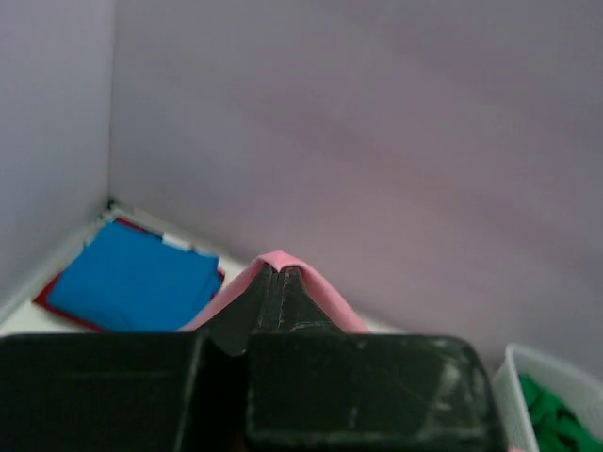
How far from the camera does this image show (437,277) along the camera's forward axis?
29.00 inches

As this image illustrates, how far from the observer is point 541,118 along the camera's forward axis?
515mm

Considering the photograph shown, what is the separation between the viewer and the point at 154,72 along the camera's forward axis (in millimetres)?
613

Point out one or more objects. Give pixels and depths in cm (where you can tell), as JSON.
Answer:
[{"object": "folded bright blue t-shirt", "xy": [132, 281], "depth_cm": 61.8}, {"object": "pink cloth", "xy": [278, 258]}]

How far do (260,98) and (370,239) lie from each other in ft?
1.089

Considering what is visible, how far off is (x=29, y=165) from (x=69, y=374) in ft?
2.080

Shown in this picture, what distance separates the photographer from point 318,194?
0.684 metres

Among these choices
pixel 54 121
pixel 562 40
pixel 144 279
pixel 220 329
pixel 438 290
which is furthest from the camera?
pixel 438 290

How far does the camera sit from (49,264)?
0.677m

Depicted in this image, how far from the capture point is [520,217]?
2.024 feet

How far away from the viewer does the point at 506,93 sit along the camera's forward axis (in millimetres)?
507

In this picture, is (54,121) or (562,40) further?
(54,121)

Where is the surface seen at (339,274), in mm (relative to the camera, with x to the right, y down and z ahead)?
(97, 97, 798)

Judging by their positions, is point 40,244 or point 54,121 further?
point 40,244

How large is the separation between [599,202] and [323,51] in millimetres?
485

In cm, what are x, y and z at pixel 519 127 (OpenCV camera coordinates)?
(32.6, -14.8, 53.0)

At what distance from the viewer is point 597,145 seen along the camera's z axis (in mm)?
520

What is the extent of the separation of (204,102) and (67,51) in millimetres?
203
